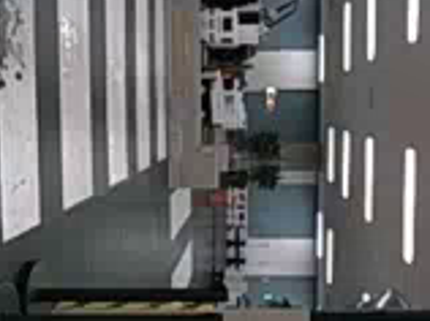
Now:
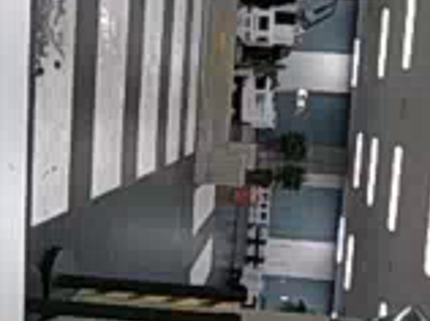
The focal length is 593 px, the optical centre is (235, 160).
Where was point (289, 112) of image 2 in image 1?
[260, 112]
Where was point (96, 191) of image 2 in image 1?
[68, 202]
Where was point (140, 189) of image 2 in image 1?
[113, 197]
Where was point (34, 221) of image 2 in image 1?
[5, 235]
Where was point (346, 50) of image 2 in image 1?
[312, 46]
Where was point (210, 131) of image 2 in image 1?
[181, 136]
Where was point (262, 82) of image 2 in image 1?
[230, 84]
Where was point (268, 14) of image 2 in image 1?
[231, 15]
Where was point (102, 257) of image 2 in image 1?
[79, 268]
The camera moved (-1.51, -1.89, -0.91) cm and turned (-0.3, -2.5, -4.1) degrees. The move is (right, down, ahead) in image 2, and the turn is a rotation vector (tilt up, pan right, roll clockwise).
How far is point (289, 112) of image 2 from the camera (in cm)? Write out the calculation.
Same point in image 1: (260, 112)
Lens distortion: small
Without the rotation = (260, 112) rotated by (0.3, 2.5, 4.1) degrees = (289, 112)
Shift in x = 289 - 289 = 0 px, too small to triangulate
Estimated depth ≈ 1172.8 cm
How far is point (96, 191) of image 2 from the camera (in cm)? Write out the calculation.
Same point in image 1: (68, 202)
Lens distortion: small
Without the rotation = (68, 202) rotated by (0.3, 2.5, 4.1) degrees = (93, 187)
Shift in y = 187 - 191 = -4 px, too small to triangulate
Estimated depth ≈ 326.6 cm
